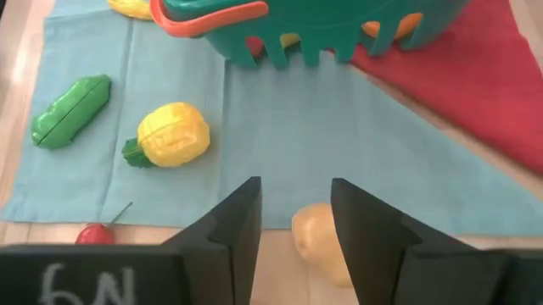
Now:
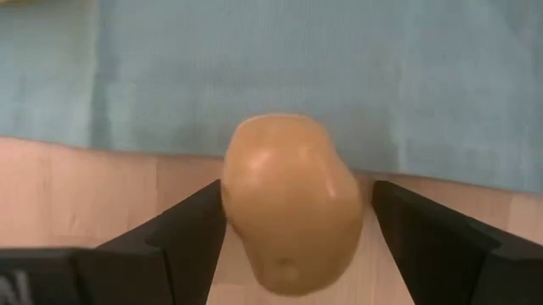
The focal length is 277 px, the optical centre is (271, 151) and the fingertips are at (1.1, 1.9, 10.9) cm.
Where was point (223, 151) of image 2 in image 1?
[289, 225]
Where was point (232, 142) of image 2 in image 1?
[290, 222]
